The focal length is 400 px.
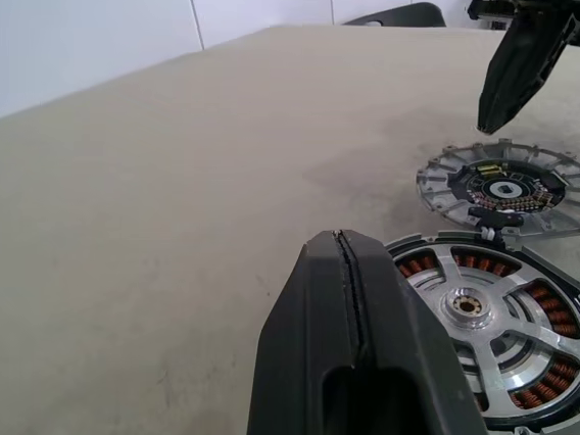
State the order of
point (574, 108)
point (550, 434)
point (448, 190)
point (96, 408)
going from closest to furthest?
1. point (550, 434)
2. point (96, 408)
3. point (448, 190)
4. point (574, 108)

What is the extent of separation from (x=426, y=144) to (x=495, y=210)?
0.141 meters

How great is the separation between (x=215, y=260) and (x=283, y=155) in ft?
0.431

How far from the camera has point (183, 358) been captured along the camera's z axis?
0.179 metres

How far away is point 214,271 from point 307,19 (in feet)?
2.710

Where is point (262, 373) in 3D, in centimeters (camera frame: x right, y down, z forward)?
(-0.4, 2.5, 6.3)

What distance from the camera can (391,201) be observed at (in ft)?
0.841

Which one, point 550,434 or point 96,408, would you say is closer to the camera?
point 550,434

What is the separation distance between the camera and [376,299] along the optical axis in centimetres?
6.7

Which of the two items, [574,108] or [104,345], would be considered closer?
[104,345]

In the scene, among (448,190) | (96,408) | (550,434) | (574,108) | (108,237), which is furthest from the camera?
(574,108)

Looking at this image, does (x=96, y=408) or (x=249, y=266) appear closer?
(x=96, y=408)

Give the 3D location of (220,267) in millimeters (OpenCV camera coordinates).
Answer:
(-40, 28, 227)

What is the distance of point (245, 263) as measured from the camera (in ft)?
0.741

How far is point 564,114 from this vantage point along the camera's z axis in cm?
32.4

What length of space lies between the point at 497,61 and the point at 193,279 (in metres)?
0.227

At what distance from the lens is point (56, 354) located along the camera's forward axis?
0.625 ft

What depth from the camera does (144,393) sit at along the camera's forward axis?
0.167 meters

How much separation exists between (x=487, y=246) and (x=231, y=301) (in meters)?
0.125

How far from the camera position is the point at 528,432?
0.387 feet

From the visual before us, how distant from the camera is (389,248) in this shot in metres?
0.173

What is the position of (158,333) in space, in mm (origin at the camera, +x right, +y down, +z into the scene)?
(-63, 56, 193)

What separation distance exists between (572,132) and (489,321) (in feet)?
0.781
